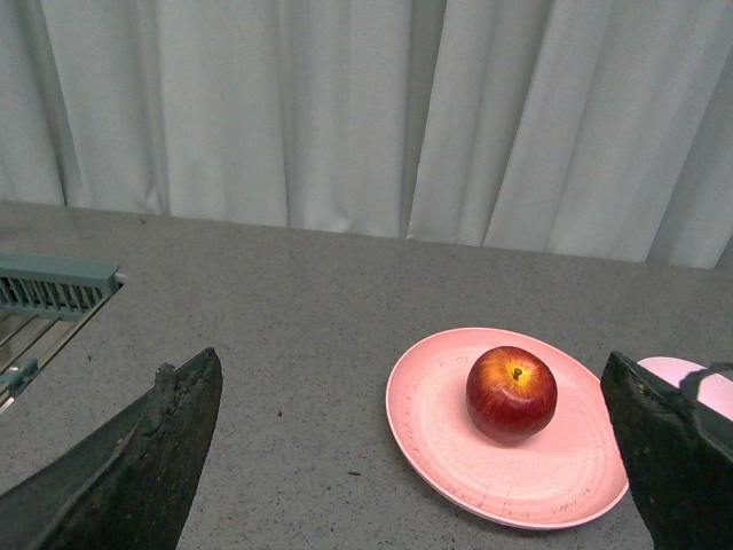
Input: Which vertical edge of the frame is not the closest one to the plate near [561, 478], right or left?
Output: Left
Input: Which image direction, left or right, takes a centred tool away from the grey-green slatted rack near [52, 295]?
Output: Right
